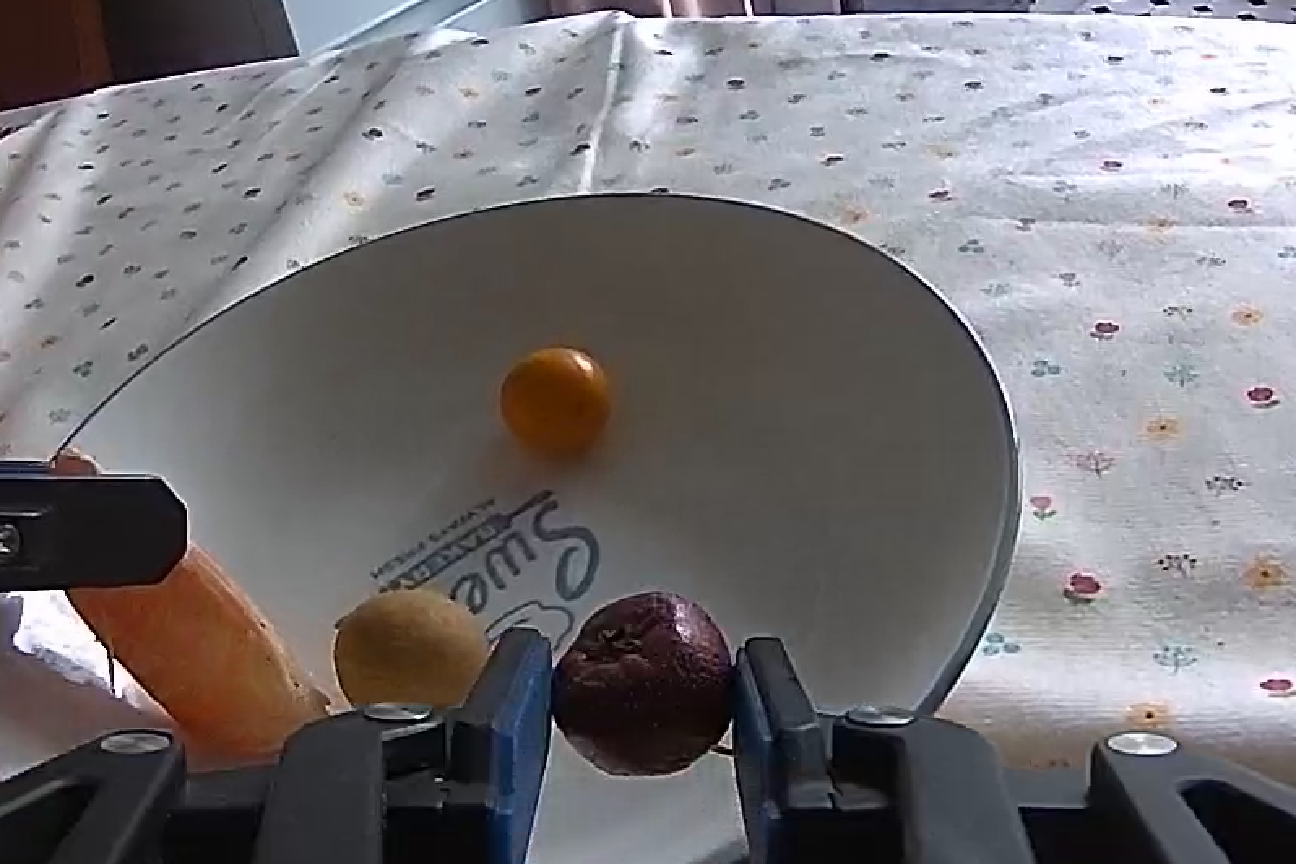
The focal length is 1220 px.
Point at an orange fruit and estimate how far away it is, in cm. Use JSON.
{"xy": [556, 401], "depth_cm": 26.6}
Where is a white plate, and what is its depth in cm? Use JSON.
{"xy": [809, 466], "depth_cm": 24.1}
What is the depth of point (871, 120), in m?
0.400
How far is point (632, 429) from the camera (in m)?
0.271
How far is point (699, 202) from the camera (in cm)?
28.9
